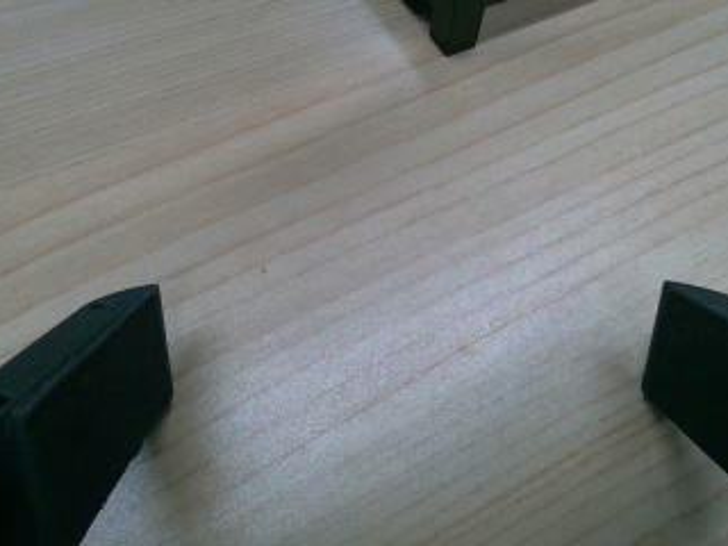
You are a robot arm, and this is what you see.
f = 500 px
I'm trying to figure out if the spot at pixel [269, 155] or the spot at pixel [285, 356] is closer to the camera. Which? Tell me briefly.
That would be the spot at pixel [285, 356].
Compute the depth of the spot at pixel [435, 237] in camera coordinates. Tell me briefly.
About 5.4 in from the camera.
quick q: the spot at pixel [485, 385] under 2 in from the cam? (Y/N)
N.
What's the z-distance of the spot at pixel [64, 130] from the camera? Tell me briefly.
Maybe 6.0 in.
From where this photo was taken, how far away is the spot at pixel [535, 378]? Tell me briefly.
It's 4.7 in away.
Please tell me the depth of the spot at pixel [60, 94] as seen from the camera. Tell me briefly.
6.2 in or so.
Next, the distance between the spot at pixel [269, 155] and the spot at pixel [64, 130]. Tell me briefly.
It's about 2.6 in.
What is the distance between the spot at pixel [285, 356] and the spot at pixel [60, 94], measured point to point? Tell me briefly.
It's about 4.7 in.
